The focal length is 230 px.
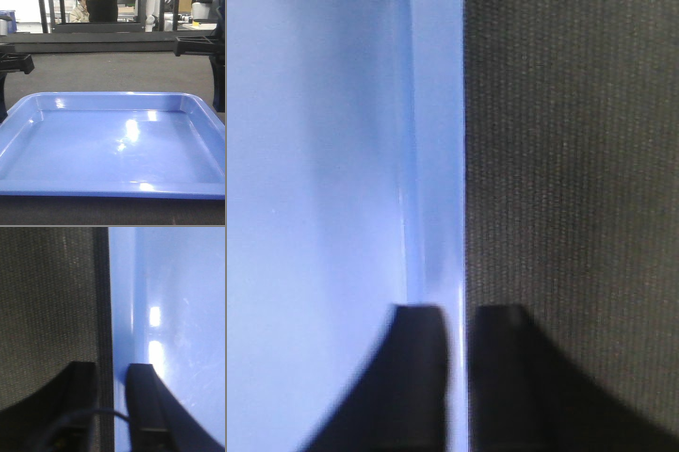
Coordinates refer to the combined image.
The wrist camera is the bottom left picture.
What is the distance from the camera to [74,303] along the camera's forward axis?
15.5 centimetres

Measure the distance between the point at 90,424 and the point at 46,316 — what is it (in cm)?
9.9

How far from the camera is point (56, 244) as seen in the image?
146 millimetres

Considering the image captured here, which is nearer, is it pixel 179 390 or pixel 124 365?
pixel 124 365

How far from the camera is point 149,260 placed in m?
0.15

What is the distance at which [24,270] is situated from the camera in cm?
14.9

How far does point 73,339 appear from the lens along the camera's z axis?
16.0cm

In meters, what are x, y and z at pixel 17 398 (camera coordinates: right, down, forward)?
(-0.068, 0.043, 0.169)

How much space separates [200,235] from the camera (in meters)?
0.14

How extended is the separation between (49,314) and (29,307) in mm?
14

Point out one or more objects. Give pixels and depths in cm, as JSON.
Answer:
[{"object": "blue tray", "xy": [198, 321], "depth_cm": 15.7}]

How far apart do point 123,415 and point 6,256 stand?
0.14m

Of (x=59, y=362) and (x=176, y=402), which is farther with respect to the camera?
(x=59, y=362)

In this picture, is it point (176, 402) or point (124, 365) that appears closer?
point (176, 402)

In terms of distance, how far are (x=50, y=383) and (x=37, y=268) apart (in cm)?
9.0

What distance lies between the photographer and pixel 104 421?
17.9cm

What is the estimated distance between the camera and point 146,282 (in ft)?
0.49

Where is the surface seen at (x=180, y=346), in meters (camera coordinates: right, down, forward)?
(0.047, 0.005, 0.161)
